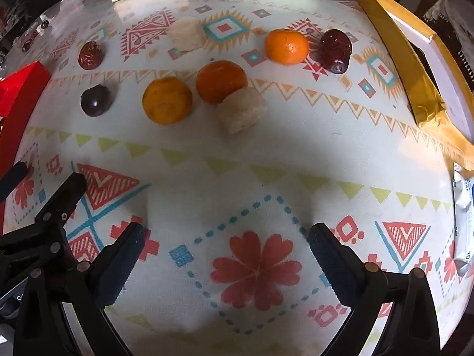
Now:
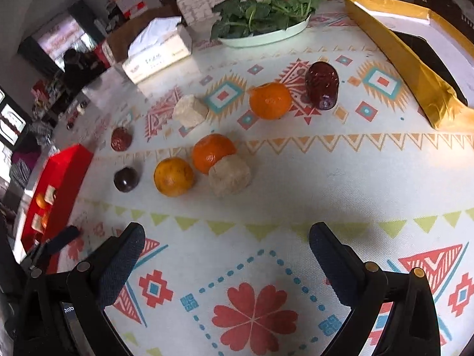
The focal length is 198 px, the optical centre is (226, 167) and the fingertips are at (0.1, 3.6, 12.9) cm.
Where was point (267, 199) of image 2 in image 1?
[276, 143]
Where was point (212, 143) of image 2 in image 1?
[229, 70]
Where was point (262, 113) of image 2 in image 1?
[274, 56]
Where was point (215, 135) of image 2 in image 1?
[230, 63]
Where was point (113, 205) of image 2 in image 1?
[73, 134]
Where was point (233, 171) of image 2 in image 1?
[256, 105]
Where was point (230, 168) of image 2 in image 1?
[253, 101]
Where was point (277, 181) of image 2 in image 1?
[286, 127]
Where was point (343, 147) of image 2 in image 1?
[346, 112]
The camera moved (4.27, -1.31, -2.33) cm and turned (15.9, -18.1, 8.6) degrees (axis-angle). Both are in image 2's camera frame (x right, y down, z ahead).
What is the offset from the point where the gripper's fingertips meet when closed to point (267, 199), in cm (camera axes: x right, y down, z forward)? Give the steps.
In image 1: (276, 143)
Lens distortion: small
With the camera's turn undone = (276, 143) rotated by (-15.9, 18.1, -8.6) degrees = (350, 186)
Parallax in x = 350 − 267 = 83 px
Pixels from centre = 350 − 226 = 124 px
Depth = (focal length × move right − pixels from centre × move ahead) / parallax = (198 × 4.27 − 124 × (-2.33)) / 83 = (845.46 − (-288.92)) / 83 = 1134.38 / 83 = 13.7 cm
Right of the camera = (x − centre x) × depth / focal length = (267 − 226) × 13.7 / 198 = 2.8 cm
Down from the camera = (y − centre y) × depth / focal length = (199 − 167) × 13.7 / 198 = 2.2 cm
From the fingertips = (right, down, depth) − fingertips = (2.8, 2.2, 13.7) − (0.1, 3.6, 12.9) = (2.7, -1.4, 0.8) cm
Is that point where the fingertips would close? maybe
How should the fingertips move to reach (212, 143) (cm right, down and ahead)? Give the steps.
In image 1: (229, 70)
Lens distortion: small
With the camera's turn undone = (229, 70) rotated by (-15.9, 18.1, -8.6) degrees = (281, 125)
Parallax in x = 281 − 212 = 69 px
Pixels from centre = 281 − 226 = 55 px
Depth = (focal length × move right − pixels from centre × move ahead) / parallax = (198 × 4.27 − 55 × (-2.33)) / 69 = (845.46 − (-128.15)) / 69 = 973.61 / 69 = 14.1 cm
Right of the camera = (x − centre x) × depth / focal length = (212 − 226) × 14.1 / 198 = -1.0 cm
Down from the camera = (y − centre y) × depth / focal length = (143 − 167) × 14.1 / 198 = -1.7 cm
From the fingertips = (right, down, depth) − fingertips = (-1.0, -1.7, 14.1) − (0.1, 3.6, 12.9) = (-1.1, -5.3, 1.2) cm
Is that point where the fingertips would close? no
